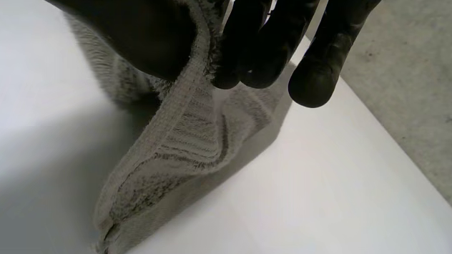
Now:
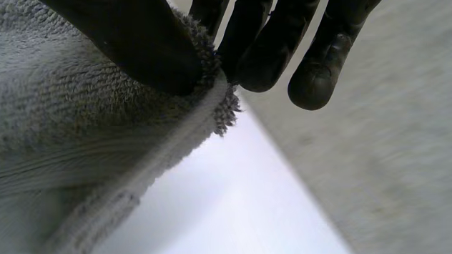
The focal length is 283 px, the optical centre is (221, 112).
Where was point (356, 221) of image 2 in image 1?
[423, 134]
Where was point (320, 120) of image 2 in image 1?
[384, 32]
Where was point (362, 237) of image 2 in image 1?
[429, 150]
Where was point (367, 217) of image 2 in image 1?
[436, 129]
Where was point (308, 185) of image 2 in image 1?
[369, 103]
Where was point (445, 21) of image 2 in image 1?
out of view
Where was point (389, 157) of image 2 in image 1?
out of view
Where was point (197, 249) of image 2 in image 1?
[293, 130]
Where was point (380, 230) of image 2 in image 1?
[451, 140]
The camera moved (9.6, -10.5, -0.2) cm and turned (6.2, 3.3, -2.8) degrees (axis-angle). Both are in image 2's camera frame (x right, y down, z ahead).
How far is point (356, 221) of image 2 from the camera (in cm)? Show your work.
Match in image 1: (423, 134)
Lens distortion: small
Corrected for the turn = (423, 134) rotated by (-6.2, -3.3, 2.8) degrees = (400, 173)
Shift in y = 173 - 221 = -48 px
Pixels from centre = 173 - 112 = 61 px
Depth = (focal length × move down - pixels from centre × move ahead) / shift = (283 × (-10.5) - 61 × (-0.2)) / (-48) = (-2971.5 - (-12.2)) / (-48) = -2959.3 / (-48) = 61.7 cm
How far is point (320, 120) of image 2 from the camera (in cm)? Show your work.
Match in image 1: (384, 32)
Lens distortion: small
Corrected for the turn = (384, 32) rotated by (-6.2, -3.3, 2.8) degrees = (362, 73)
Shift in y = 73 - 120 = -47 px
Pixels from centre = 73 - 112 = -39 px
Depth = (focal length × move down - pixels from centre × move ahead) / shift = (283 × (-10.5) - (-39) × (-0.2)) / (-47) = (-2971.5 - 7.8) / (-47) = -2979.3 / (-47) = 63.4 cm
